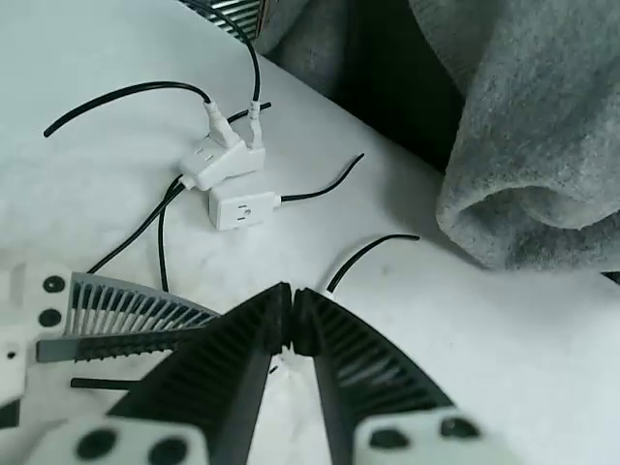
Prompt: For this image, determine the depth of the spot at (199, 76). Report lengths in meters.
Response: 0.49 m.

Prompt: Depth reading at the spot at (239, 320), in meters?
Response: 0.11 m.

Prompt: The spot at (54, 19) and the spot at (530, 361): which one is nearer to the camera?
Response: The spot at (530, 361).

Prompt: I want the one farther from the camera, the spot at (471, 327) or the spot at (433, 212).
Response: The spot at (433, 212).

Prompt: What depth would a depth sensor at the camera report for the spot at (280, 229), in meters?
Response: 0.38 m.

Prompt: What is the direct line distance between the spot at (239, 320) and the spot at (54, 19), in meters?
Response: 0.52 m.

